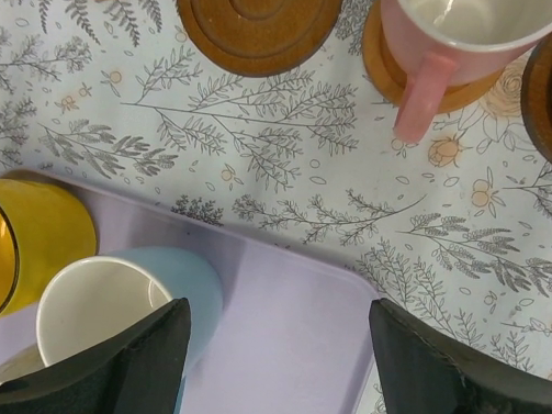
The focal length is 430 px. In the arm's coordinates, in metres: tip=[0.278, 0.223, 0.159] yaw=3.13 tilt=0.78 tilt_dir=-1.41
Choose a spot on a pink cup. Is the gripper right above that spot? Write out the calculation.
Pink cup: at (465, 14)
Where the gripper would land: (319, 257)
Gap right in the image ≈ 0.090 m
Gap up in the image ≈ 0.152 m
Image right, in the arm's axes = (cos(yaw), sin(yaw)) = (cos(3.13), sin(3.13)) = (-1.000, 0.012)
Image up, in the arm's axes = (-sin(yaw), cos(yaw)) = (-0.012, -1.000)
Move = gap right · image right + gap up · image up = 0.090 · (-1.000, 0.012) + 0.152 · (-0.012, -1.000) = (-0.092, -0.151) m
Goal = tip + move = (0.278, 0.223) + (-0.092, -0.151) = (0.186, 0.072) m
Distance to move = √((-0.092)² + (-0.151)²) = 0.177 m
Lined up (within 0.02 m)? 0.177 ≥ 0.02, so no
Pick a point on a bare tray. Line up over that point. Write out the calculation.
Bare tray: at (289, 369)
Where the gripper would land: (319, 257)
Gap right in the image ≈ -0.022 m
Gap up in the image ≈ -0.082 m
Image right, in the arm's axes = (cos(yaw), sin(yaw)) = (cos(3.13), sin(3.13)) = (-1.000, 0.012)
Image up, in the arm's axes = (-sin(yaw), cos(yaw)) = (-0.012, -1.000)
Move = gap right · image right + gap up · image up = -0.022 · (-1.000, 0.012) + (-0.082) · (-0.012, -1.000) = (0.023, 0.082) m
Goal = tip + move = (0.278, 0.223) + (0.023, 0.082) = (0.301, 0.305) m
Distance to move = √(0.023² + 0.082²) = 0.085 m
Lined up already (within 0.02 m)? 0.085 ≥ 0.02, so no
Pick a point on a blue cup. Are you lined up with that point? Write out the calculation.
Blue cup: at (119, 305)
Where the gripper would land: (319, 257)
Gap right in the image ≈ -0.123 m
Gap up in the image ≈ -0.027 m
Image right, in the arm's axes = (cos(yaw), sin(yaw)) = (cos(3.13), sin(3.13)) = (-1.000, 0.012)
Image up, in the arm's axes = (-sin(yaw), cos(yaw)) = (-0.012, -1.000)
Move = gap right · image right + gap up · image up = -0.123 · (-1.000, 0.012) + (-0.027) · (-0.012, -1.000) = (0.123, 0.026) m
Goal = tip + move = (0.278, 0.223) + (0.123, 0.026) = (0.401, 0.249) m
Distance to move = √(0.123² + 0.026²) = 0.126 m
Lined up (within 0.02 m)? 0.126 ≥ 0.02, so no
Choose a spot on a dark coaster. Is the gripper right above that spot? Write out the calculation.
Dark coaster: at (539, 105)
Where the gripper would land: (319, 257)
Gap right in the image ≈ 0.132 m
Gap up in the image ≈ 0.094 m
Image right, in the arm's axes = (cos(yaw), sin(yaw)) = (cos(3.13), sin(3.13)) = (-1.000, 0.012)
Image up, in the arm's axes = (-sin(yaw), cos(yaw)) = (-0.012, -1.000)
Move = gap right · image right + gap up · image up = 0.132 · (-1.000, 0.012) + 0.094 · (-0.012, -1.000) = (-0.133, -0.092) m
Goal = tip + move = (0.278, 0.223) + (-0.133, -0.092) = (0.145, 0.131) m
Distance to move = √((-0.133)² + (-0.092)²) = 0.162 m
Lined up (within 0.02 m)? 0.162 ≥ 0.02, so no
